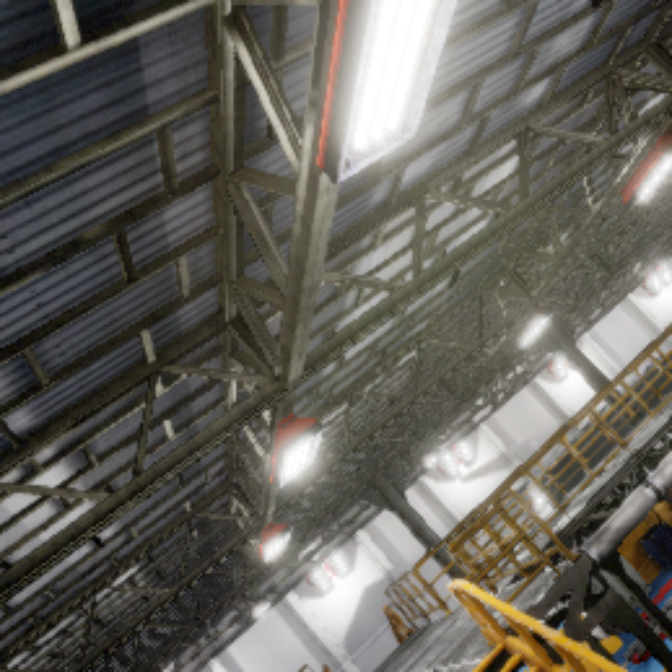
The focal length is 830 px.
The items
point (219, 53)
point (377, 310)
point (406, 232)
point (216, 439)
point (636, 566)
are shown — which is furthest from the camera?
point (636, 566)

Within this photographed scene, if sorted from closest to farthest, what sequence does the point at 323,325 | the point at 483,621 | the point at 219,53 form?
the point at 219,53 < the point at 483,621 < the point at 323,325

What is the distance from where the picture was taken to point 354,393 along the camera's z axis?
1739 centimetres

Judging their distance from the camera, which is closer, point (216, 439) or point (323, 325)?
point (216, 439)

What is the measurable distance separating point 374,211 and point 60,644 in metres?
12.2

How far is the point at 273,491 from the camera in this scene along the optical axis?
13.8m

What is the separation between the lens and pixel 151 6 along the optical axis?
5.05 metres

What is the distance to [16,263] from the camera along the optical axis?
6.34 m

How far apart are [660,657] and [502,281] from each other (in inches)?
399

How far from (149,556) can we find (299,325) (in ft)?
35.2

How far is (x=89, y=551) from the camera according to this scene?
1396 cm

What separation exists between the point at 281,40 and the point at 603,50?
686cm

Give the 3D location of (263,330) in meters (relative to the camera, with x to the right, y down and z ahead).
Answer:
(-0.67, -0.07, 8.96)

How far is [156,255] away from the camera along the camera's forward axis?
7557mm

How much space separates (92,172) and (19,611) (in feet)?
31.8

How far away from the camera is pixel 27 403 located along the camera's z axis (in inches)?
318

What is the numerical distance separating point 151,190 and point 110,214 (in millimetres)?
347

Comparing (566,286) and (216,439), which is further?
(566,286)

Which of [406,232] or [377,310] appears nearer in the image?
[377,310]

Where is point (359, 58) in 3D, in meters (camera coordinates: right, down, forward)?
(0.13, -1.24, 3.73)

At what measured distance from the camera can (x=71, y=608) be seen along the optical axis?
1544 centimetres

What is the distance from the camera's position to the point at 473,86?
9065 mm

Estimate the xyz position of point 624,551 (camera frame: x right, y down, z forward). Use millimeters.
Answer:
(9139, 6801, 25110)
